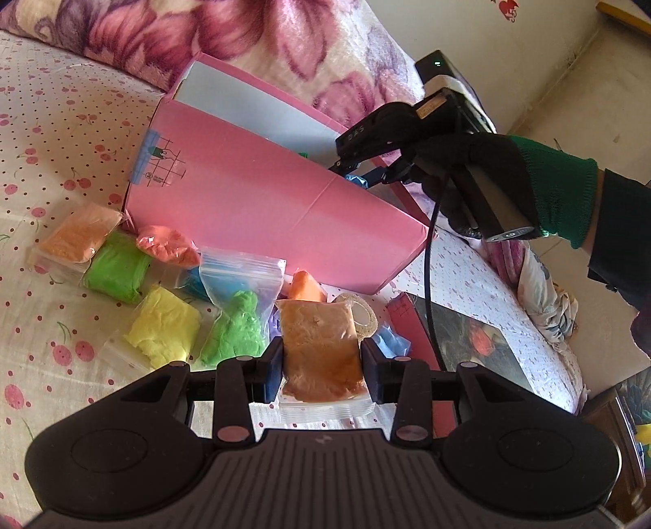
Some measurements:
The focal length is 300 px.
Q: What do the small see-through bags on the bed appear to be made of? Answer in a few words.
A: clear plastic
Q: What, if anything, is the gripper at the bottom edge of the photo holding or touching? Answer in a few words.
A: a bag of orange-brown soft material
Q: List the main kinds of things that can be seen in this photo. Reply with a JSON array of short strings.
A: ["open box", "small bags of colourful soft material", "roll of tape", "box lid", "bed sheet", "floral pillow", "gloved hand", "hand-held gripper", "black cable"]
Q: Compare the pink box at (265, 204) with the point at (468, 338): which one is closer to the camera?
A: pink box
Q: From where this photo was taken, how far away is the point at (229, 381), in meters? Round it. Just the number.
A: 0.08
